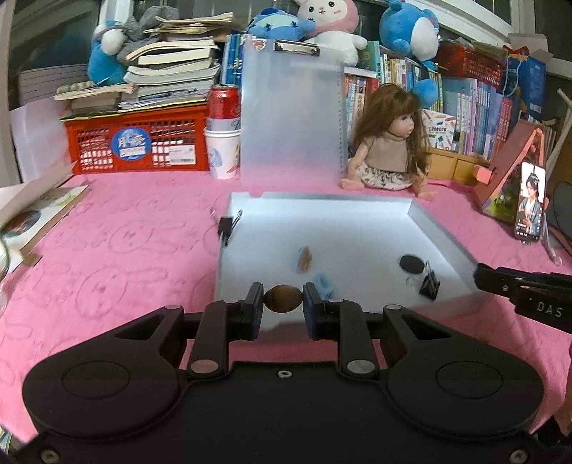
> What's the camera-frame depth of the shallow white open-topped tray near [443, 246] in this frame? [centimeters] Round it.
34 cm
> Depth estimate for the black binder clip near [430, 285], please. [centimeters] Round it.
27 cm
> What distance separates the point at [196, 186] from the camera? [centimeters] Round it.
48 cm
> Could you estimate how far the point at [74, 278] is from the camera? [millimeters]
238 mm
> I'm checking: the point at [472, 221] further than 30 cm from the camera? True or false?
True
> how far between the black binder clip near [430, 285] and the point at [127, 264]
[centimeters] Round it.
35 cm
